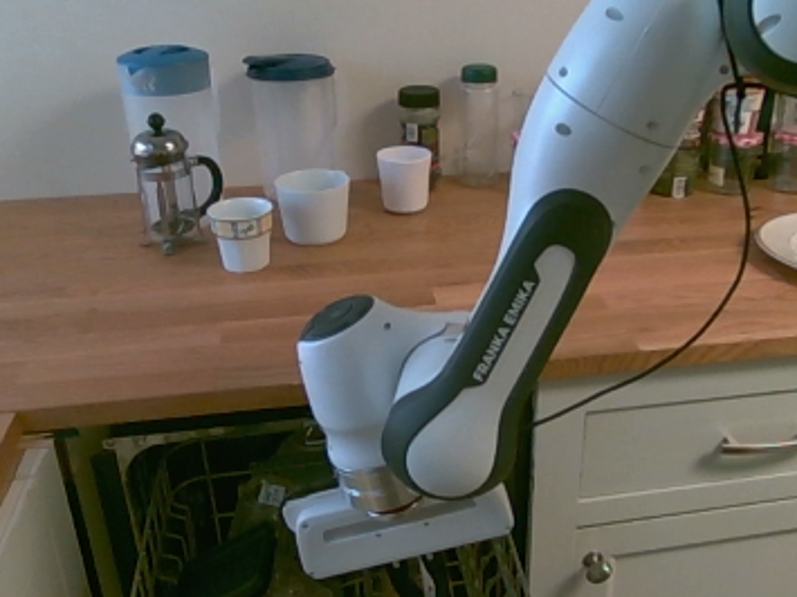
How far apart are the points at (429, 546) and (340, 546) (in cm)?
8.2
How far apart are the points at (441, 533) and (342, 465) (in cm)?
12.4
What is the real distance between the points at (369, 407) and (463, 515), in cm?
15.6
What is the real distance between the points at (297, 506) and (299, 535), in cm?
2.6
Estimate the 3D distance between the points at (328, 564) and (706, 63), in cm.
54.5
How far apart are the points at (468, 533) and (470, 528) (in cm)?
0.5
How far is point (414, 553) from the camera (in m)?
0.832
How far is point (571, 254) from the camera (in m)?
0.612
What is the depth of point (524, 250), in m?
0.613
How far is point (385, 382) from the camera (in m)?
0.741
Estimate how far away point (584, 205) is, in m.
0.610
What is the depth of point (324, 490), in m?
0.813
